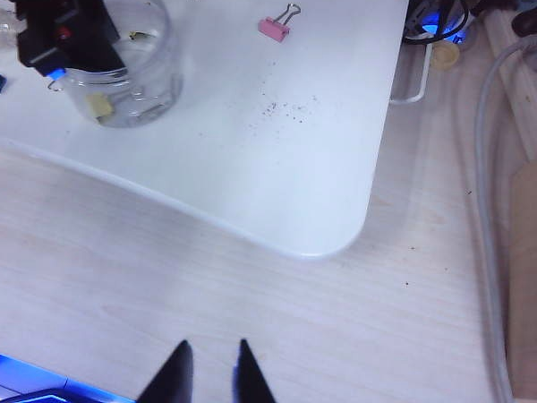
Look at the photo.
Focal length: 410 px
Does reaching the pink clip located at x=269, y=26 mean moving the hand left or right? right
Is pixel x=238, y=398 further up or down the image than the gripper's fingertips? down
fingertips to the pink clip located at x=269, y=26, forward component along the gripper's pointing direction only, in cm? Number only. 34.6
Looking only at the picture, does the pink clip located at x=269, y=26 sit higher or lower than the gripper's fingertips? higher
